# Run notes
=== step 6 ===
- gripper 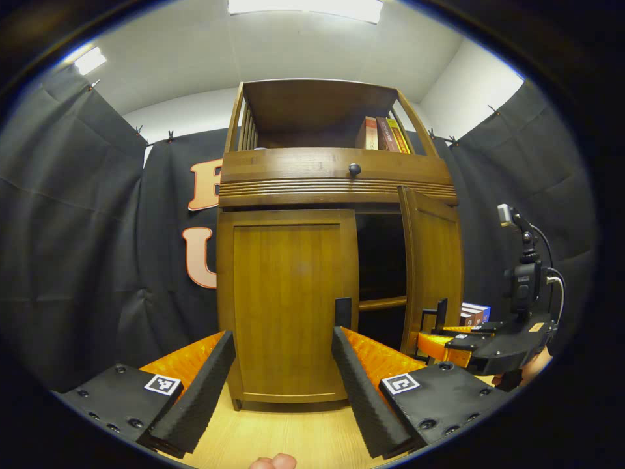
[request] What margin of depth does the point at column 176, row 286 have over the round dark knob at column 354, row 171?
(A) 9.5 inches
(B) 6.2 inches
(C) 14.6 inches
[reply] (C) 14.6 inches
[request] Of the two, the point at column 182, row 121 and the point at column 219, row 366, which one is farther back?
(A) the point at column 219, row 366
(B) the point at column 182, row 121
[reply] (B) the point at column 182, row 121
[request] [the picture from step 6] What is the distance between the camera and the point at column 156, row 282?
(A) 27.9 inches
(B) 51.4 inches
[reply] (A) 27.9 inches
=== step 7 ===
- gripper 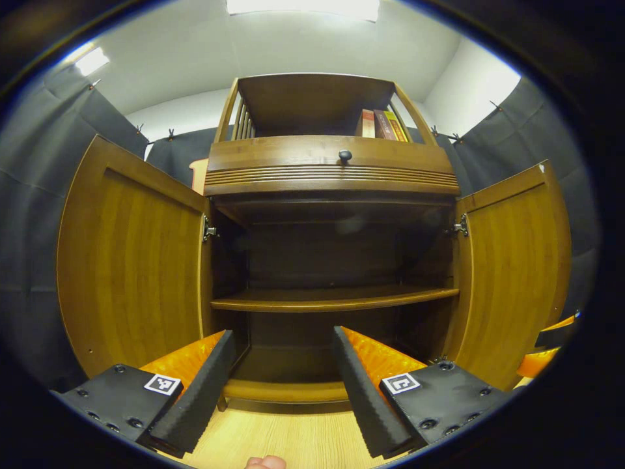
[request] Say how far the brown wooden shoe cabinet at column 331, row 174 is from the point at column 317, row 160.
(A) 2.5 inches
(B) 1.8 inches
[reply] (B) 1.8 inches
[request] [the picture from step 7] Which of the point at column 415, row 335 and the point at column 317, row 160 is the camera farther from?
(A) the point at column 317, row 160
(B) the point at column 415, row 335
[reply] (B) the point at column 415, row 335
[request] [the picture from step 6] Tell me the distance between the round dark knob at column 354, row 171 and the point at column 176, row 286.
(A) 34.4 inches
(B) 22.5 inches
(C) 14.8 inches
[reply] (A) 34.4 inches
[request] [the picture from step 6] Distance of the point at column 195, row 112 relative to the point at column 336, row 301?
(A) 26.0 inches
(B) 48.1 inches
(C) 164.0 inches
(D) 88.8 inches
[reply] (D) 88.8 inches
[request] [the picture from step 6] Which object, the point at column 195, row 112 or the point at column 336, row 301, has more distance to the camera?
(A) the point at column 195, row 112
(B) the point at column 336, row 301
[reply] (A) the point at column 195, row 112
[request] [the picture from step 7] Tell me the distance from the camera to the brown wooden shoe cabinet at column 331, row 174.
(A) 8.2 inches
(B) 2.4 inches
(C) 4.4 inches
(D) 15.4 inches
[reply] (D) 15.4 inches
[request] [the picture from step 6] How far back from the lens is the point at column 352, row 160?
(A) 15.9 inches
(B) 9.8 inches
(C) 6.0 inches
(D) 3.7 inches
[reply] (A) 15.9 inches
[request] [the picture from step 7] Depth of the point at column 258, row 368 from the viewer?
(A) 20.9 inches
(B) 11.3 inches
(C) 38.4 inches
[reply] (A) 20.9 inches
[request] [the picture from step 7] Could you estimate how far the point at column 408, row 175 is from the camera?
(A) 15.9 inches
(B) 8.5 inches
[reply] (A) 15.9 inches
